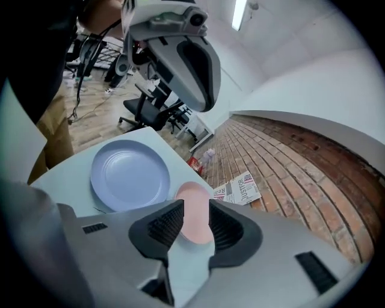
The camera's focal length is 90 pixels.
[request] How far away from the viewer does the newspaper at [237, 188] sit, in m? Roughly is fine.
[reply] about 0.48 m
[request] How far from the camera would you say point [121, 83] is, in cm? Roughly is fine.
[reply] about 186 cm
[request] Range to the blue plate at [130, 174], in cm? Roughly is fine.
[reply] about 26 cm
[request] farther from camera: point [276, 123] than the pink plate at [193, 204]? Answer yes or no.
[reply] yes
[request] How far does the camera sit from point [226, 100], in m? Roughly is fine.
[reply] about 2.55 m
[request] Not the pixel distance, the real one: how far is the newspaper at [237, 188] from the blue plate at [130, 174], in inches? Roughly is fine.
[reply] about 21 in
